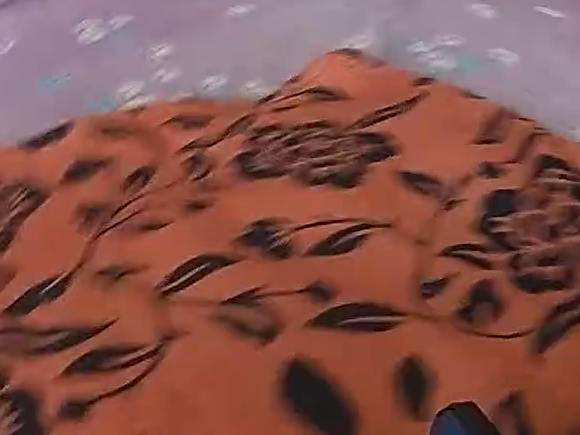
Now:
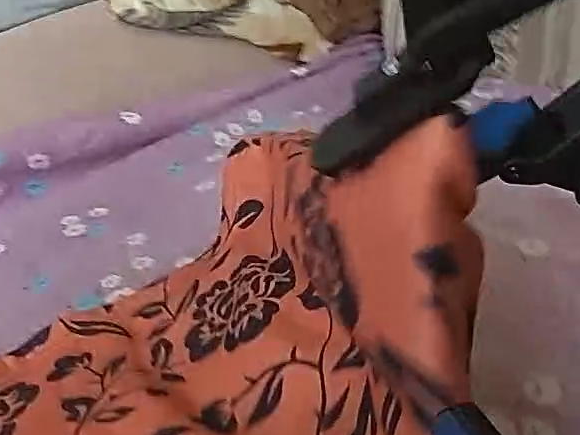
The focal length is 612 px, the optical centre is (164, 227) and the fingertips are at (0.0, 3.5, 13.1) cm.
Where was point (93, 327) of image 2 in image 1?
[116, 133]
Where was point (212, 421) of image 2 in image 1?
[262, 241]
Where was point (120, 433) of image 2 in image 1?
[149, 249]
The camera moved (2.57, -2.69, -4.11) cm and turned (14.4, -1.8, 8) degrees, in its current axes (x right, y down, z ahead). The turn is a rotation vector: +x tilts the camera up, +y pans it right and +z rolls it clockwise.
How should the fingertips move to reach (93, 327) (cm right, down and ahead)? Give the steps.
Match in image 1: (116, 133)
Lens distortion: small
With the camera's turn undone = (116, 133) rotated by (-14.4, 1.8, -8) degrees = (134, 293)
Parallax in x = 134 - 93 = 41 px
Pixels from centre = 134 - 164 = -30 px
Depth = (focal length × move right - pixels from centre × move ahead) / parallax = (612 × 2.57 - (-30) × (-4.11)) / 41 = (1572.84 - 123.3) / 41 = 1449.54 / 41 = 35.4 cm
Right of the camera = (x - centre x) × depth / focal length = (93 - 164) × 35.4 / 612 = -4.1 cm
Down from the camera = (y - centre y) × depth / focal length = (327 - 227) × 35.4 / 612 = 5.8 cm
From the fingertips = (right, down, depth) - fingertips = (-4.1, 5.8, 35.4) - (0.0, 3.5, 13.1) = (-4.1, 2.3, 22.3) cm
Between the fingers? no
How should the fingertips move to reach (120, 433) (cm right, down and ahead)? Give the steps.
Match in image 1: (149, 249)
Lens distortion: small
With the camera's turn undone = (149, 249) rotated by (-14.4, 1.8, -8) degrees = (182, 408)
Parallax in x = 182 - 120 = 62 px
Pixels from centre = 182 - 164 = 18 px
Depth = (focal length × move right - pixels from centre × move ahead) / parallax = (612 × 2.57 - 18 × (-4.11)) / 62 = (1572.84 - (-73.98)) / 62 = 1646.82 / 62 = 26.6 cm
Right of the camera ≈ -2.0 cm
Down from the camera ≈ 9.3 cm
From the fingertips = (right, down, depth) - fingertips = (-2.0, 9.3, 26.6) - (0.0, 3.5, 13.1) = (-2.0, 5.8, 13.5) cm
Between the fingers? no
